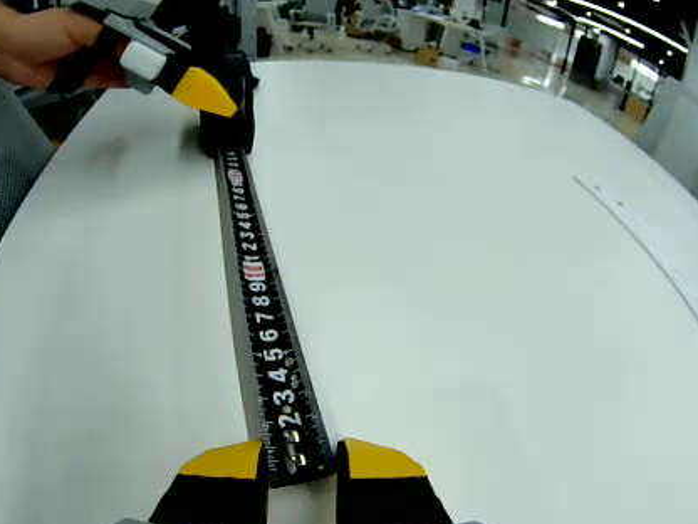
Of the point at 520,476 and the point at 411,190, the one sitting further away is the point at 411,190.
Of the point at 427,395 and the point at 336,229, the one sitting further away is the point at 336,229.
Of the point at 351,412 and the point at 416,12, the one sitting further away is the point at 416,12.
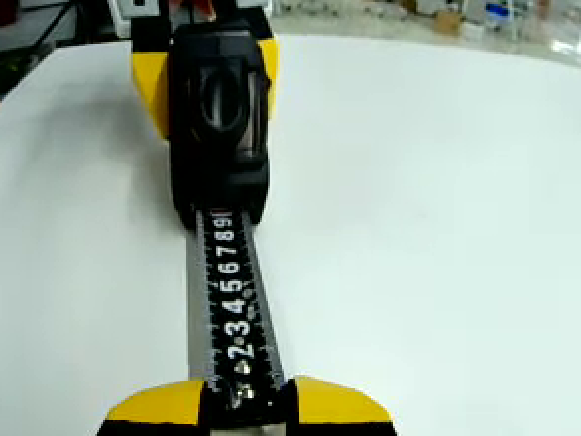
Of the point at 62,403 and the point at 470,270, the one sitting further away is the point at 470,270.
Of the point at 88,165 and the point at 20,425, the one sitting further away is the point at 88,165.
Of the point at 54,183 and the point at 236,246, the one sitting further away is the point at 54,183.
